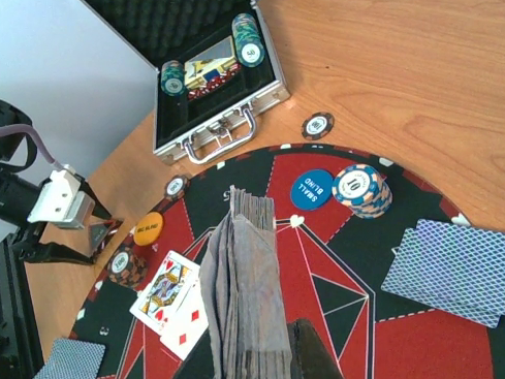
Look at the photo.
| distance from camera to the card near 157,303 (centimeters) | 46 |
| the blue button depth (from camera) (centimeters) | 43 |
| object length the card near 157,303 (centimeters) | 8 |
